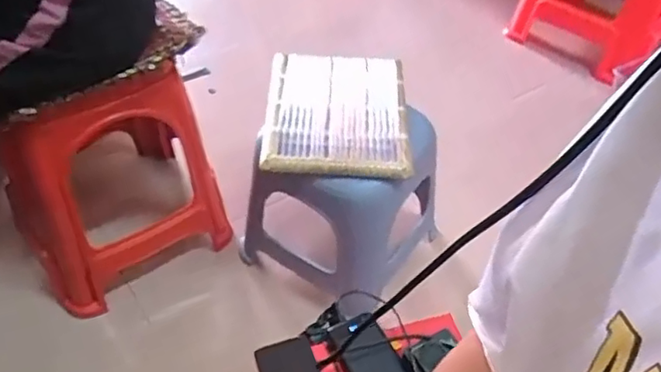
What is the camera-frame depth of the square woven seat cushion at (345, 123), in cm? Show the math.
Opposite edges: (261, 130), (407, 130)
Real size across the view: about 24.5 cm
Apparent size = 407 - 261 = 146 px
Focal length: about 590 px
Depth = focal length * real size / apparent size = 590 * 24.5 / 146 = 99.0 cm
